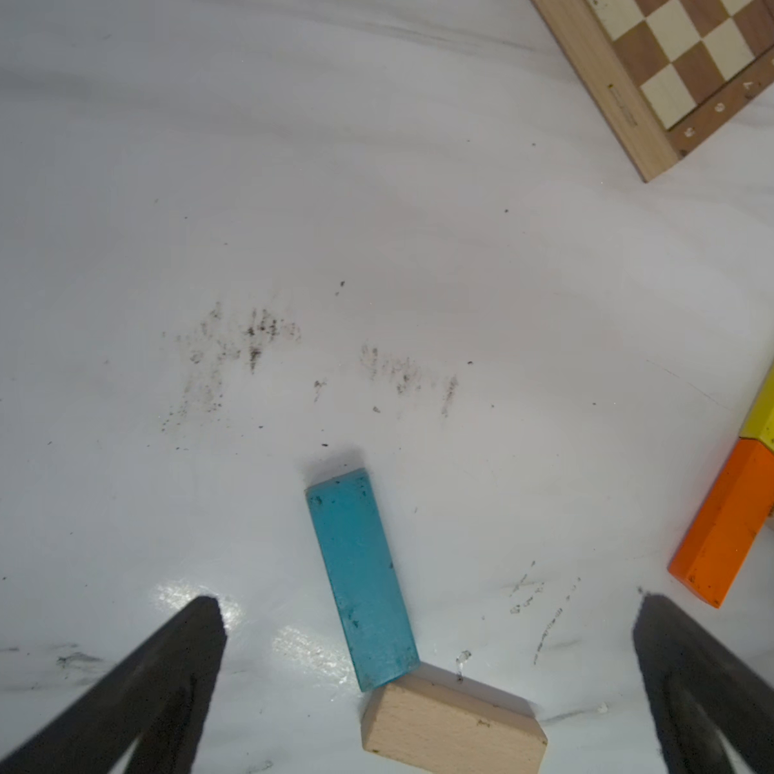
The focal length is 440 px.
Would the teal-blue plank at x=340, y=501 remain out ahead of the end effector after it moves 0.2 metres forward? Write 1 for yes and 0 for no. 0
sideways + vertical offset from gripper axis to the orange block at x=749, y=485 right: 0.183 metres, down: 0.077 metres
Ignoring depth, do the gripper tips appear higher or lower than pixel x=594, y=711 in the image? higher
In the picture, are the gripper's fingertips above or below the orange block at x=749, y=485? below
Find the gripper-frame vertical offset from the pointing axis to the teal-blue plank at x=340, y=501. down: 0.049 metres
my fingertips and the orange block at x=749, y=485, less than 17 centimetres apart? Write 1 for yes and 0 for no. 0
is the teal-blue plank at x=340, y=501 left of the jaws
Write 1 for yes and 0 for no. 1
